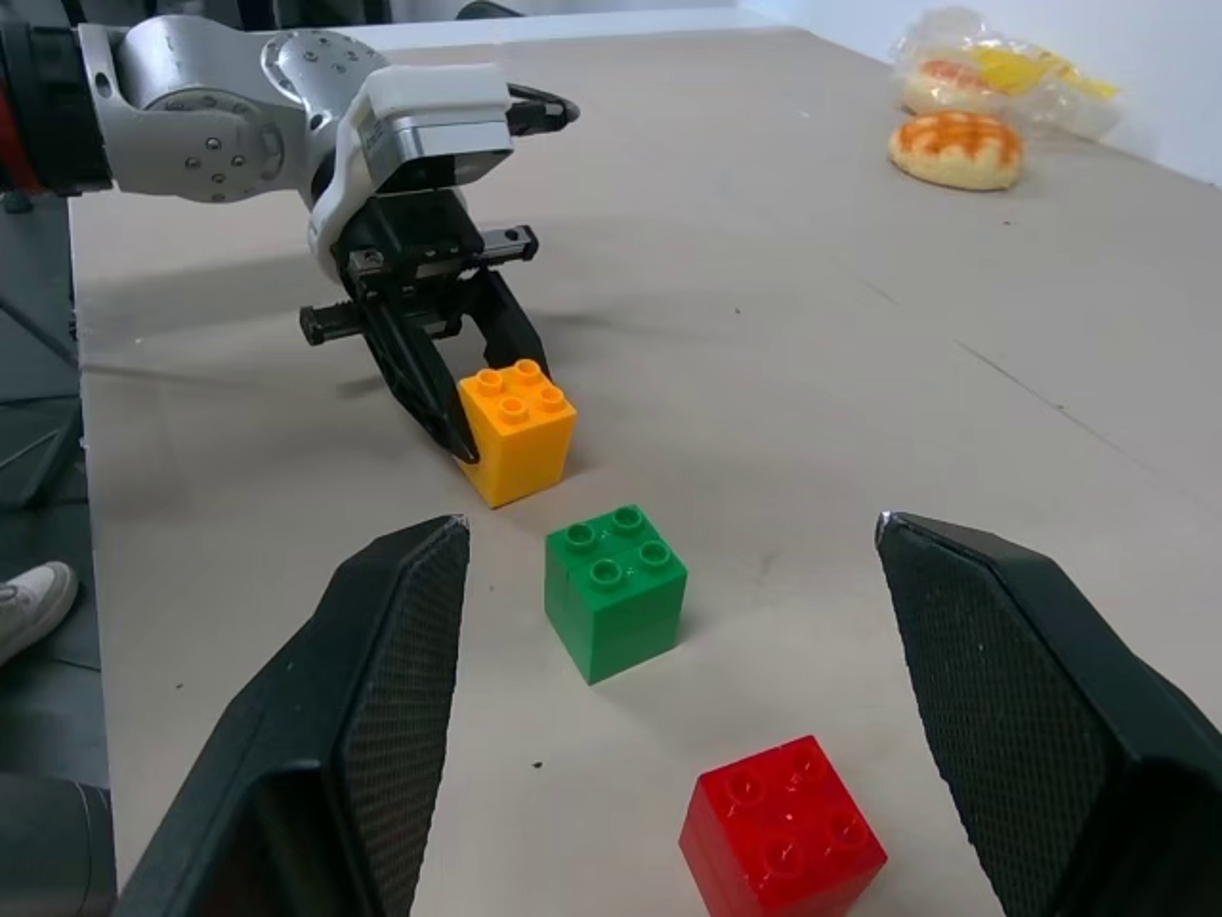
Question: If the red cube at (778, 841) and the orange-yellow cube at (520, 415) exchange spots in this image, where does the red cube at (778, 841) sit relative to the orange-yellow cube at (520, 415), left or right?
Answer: Left

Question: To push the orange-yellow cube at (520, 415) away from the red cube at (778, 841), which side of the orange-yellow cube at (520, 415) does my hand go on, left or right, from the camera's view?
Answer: Right

